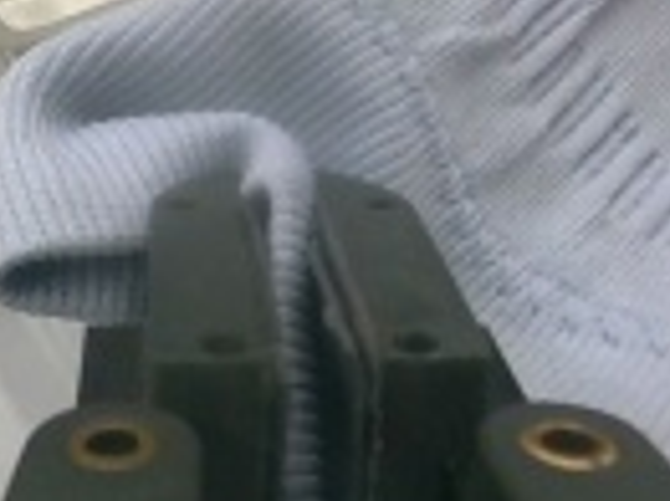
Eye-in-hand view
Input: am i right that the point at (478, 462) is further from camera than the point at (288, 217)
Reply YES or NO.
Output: NO
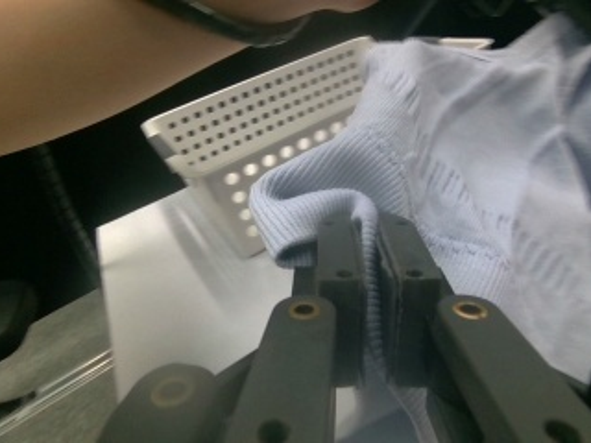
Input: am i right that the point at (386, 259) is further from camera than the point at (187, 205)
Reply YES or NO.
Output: NO
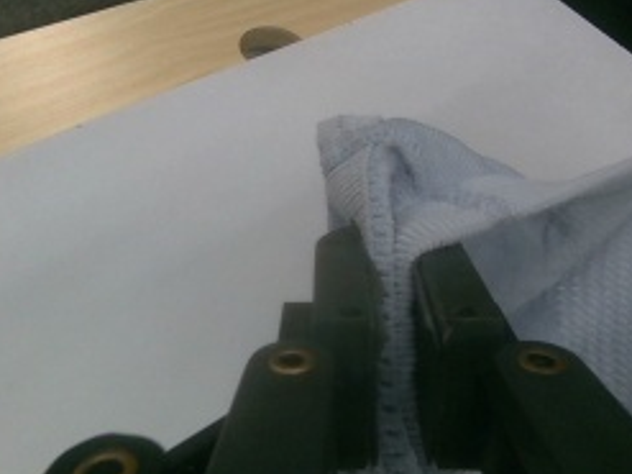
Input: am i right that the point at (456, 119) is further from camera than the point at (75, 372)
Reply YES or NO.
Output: YES
